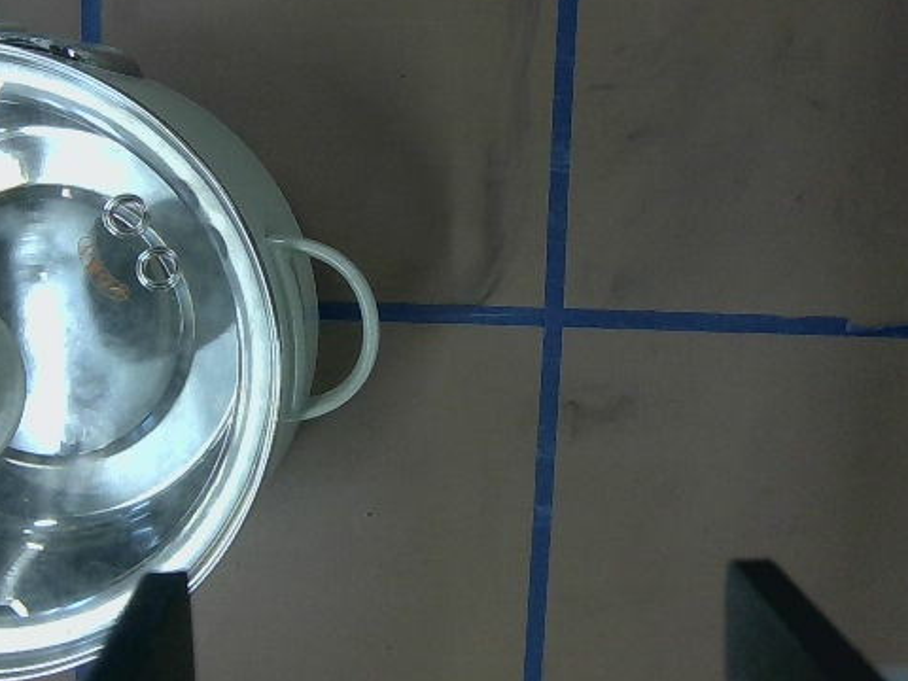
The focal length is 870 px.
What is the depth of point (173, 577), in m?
0.140
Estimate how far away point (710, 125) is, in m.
0.447
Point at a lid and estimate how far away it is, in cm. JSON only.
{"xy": [139, 449], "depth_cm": 37.8}
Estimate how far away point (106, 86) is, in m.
0.319
